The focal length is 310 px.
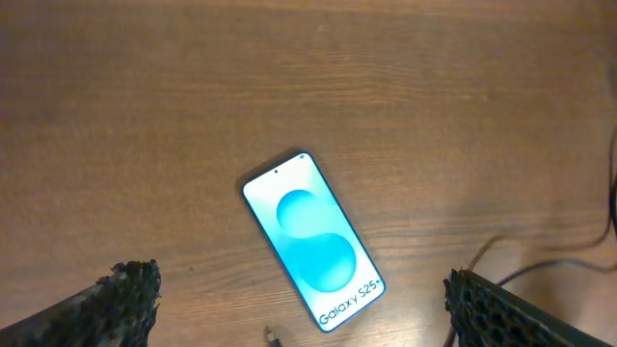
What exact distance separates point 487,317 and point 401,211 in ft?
0.823

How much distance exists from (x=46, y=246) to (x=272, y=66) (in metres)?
0.254

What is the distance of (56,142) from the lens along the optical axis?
267 millimetres

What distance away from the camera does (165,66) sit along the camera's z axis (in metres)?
0.296

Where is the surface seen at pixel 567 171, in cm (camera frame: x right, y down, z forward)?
(31.7, -0.4, 38.1)

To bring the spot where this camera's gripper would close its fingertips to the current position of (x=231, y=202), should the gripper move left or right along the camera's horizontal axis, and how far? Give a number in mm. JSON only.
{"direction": "left", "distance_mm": 71}

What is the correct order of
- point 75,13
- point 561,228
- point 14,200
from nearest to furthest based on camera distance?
point 14,200 < point 75,13 < point 561,228

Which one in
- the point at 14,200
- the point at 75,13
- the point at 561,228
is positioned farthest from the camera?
the point at 561,228

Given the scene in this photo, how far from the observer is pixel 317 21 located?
33.7 cm

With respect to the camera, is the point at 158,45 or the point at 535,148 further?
the point at 535,148

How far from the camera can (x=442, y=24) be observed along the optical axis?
37.2 cm

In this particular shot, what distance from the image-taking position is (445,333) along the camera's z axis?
31.8 centimetres

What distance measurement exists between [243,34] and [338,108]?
0.403 feet

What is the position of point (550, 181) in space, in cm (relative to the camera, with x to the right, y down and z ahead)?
(29.1, 0.9, 37.3)

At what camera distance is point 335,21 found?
1.119ft

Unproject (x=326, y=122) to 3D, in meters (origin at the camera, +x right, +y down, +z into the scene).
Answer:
(0.017, -0.053, 0.322)

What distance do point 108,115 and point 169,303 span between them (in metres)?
0.175

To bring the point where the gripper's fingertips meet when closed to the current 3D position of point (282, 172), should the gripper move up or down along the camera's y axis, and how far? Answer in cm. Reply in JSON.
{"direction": "up", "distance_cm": 3.6}

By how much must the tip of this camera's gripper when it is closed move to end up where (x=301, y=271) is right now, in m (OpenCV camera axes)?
(-0.006, 0.056, 0.192)

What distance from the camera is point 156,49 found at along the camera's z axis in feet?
0.972

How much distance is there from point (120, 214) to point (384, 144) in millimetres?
260

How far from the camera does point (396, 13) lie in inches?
14.16

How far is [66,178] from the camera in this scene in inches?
10.43

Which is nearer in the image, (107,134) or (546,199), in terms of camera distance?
(107,134)

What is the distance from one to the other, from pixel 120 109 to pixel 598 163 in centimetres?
55.2

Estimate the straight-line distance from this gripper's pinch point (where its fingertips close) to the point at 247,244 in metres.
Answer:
0.204

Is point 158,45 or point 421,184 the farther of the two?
point 421,184
